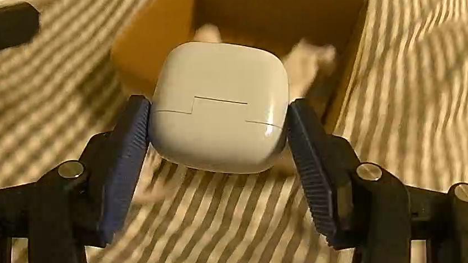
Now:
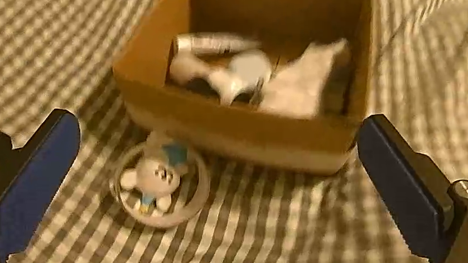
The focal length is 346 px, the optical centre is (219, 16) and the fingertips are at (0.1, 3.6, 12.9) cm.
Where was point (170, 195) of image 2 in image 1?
[151, 174]
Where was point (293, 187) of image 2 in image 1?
[265, 181]
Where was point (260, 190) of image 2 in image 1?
[234, 179]
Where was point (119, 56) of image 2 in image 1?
[121, 37]
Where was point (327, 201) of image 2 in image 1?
[293, 199]
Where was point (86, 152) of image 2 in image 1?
[80, 124]
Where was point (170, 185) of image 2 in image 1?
[152, 164]
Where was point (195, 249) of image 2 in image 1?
[166, 227]
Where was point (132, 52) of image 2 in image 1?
[134, 34]
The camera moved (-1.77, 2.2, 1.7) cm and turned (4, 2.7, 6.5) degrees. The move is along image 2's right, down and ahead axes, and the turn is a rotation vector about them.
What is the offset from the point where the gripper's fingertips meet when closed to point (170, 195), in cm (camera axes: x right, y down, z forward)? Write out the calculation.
In image 1: (151, 174)
Lens distortion: too large to triangulate
Depth by eye ≈ 29.5 cm
Right of the camera ≈ -4.7 cm
Down from the camera ≈ 17.1 cm
From the fingertips = (right, down, depth) − fingertips = (-4.7, 17.1, 29.5) − (0.1, 3.6, 12.9) = (-4.8, 13.5, 16.6) cm
If I closed now, would that point be between the fingertips? no
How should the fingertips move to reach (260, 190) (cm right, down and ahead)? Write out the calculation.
In image 1: (234, 179)
Lens distortion: significant, but it mostly cancels in the depth
Corrected for the turn = (234, 179) rotated by (-4, -2.7, -6.5) degrees = (238, 207)
Parallax in x = 238 − 260 = -22 px
Pixels from centre = 238 − 219 = 19 px
Depth = (focal length × move right − pixels from centre × move ahead) ÷ parallax = (346 × (-1.77) − 19 × 1.7) ÷ (-22) = (-612.42 − 32.3) ÷ (-22) = -644.72 ÷ (-22) = 29.3 cm
Right of the camera ≈ 3.9 cm
Down from the camera ≈ 16.3 cm
From the fingertips = (right, down, depth) − fingertips = (3.9, 16.3, 29.3) − (0.1, 3.6, 12.9) = (3.8, 12.7, 16.4) cm
If I closed now, would that point be between the fingertips? no
